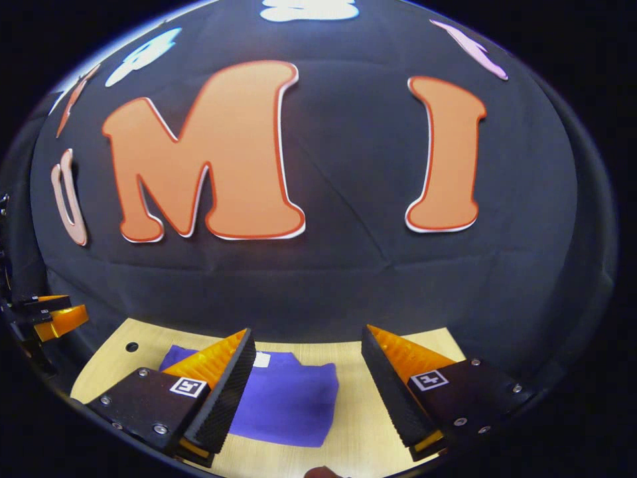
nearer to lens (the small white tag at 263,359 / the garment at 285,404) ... The garment.
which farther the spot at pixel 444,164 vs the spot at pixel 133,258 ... The spot at pixel 133,258.
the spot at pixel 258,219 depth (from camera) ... 0.318 metres.
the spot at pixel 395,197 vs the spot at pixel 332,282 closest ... The spot at pixel 395,197.
